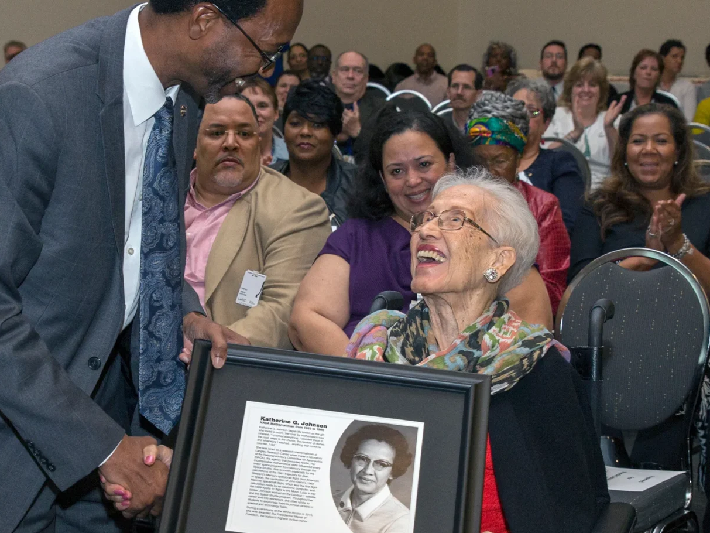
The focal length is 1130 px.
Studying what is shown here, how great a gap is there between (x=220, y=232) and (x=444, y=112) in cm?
462

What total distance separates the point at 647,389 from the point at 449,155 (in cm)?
89

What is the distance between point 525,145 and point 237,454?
125 inches

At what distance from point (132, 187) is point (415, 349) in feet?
2.39

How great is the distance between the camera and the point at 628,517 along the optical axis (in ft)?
6.91

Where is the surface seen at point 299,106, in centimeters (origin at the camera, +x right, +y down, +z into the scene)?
(-22, -63, 448)

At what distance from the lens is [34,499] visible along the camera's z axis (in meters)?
1.74

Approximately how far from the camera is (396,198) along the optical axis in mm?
3303

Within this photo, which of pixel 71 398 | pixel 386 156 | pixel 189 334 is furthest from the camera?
pixel 386 156

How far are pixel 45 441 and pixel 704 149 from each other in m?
5.01

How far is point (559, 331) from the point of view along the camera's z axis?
319 centimetres

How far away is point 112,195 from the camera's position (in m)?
1.71

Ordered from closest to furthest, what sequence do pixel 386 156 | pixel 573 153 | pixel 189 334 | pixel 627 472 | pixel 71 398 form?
pixel 71 398
pixel 189 334
pixel 627 472
pixel 386 156
pixel 573 153

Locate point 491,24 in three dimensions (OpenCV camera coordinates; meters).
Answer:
(1.72, -3.02, 14.19)

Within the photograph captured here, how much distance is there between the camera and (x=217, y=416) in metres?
1.80

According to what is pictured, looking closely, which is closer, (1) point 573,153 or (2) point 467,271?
(2) point 467,271

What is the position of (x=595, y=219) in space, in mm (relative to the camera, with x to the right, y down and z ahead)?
(895, -173, 4185)

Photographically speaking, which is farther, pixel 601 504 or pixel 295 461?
pixel 601 504

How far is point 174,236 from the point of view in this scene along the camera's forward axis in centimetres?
184

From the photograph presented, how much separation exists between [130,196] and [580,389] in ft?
3.18

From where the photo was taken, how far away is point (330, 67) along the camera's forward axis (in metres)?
11.4

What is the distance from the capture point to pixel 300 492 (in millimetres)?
1764

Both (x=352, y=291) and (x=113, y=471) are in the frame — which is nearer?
(x=113, y=471)
